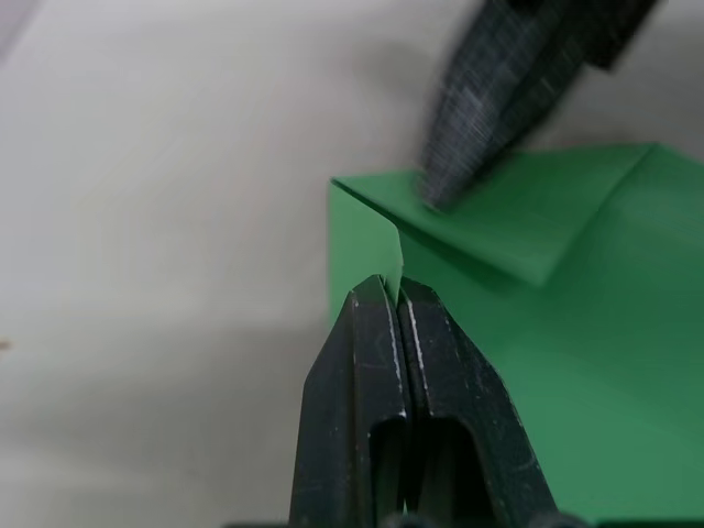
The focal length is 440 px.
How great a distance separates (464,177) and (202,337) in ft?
0.27

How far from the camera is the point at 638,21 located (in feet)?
0.36

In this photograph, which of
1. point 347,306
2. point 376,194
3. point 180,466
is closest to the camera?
point 347,306

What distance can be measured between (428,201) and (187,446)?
0.09 meters

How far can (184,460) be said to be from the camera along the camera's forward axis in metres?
0.10

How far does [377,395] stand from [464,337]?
20 millimetres

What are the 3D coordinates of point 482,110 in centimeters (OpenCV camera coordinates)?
(3.2, -3.8, 10.7)

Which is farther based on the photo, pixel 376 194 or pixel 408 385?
pixel 376 194

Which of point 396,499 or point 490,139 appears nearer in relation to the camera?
point 396,499

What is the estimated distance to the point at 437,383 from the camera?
0.202ft

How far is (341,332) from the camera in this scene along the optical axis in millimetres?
72

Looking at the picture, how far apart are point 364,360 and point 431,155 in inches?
2.72

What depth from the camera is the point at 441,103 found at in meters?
0.11

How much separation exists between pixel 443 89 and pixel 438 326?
0.07m

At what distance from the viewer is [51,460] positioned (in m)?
0.11

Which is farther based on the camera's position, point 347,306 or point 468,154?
point 468,154

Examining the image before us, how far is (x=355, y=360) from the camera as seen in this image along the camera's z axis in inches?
2.55

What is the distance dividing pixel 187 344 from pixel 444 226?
0.08m

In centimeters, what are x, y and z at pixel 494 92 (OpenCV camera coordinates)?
(3.5, -4.2, 10.5)

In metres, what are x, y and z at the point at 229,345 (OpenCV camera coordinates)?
(-0.034, 0.022, 0.118)

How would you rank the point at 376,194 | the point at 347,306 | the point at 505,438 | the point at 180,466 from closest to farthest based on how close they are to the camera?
1. the point at 505,438
2. the point at 347,306
3. the point at 180,466
4. the point at 376,194

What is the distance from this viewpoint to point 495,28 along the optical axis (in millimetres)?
108

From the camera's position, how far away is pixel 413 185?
12.5 cm
